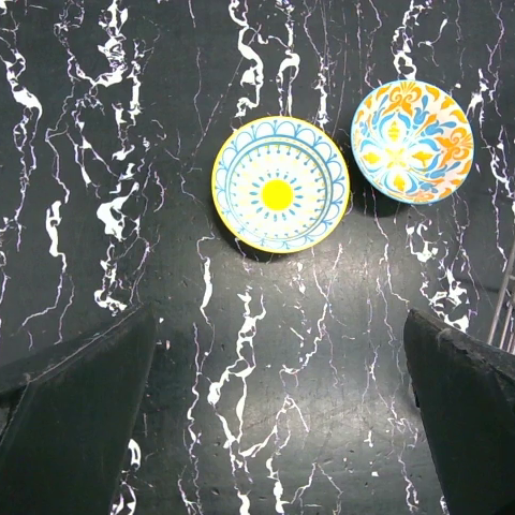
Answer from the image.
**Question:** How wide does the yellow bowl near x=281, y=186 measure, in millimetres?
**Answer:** 122 millimetres

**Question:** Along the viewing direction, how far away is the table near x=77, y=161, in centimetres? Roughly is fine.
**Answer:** It's roughly 40 centimetres from the lens.

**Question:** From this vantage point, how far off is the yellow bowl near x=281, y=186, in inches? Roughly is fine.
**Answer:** Approximately 16 inches.

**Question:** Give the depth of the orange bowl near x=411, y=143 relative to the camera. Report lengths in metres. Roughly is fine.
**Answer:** 0.44 metres or so.

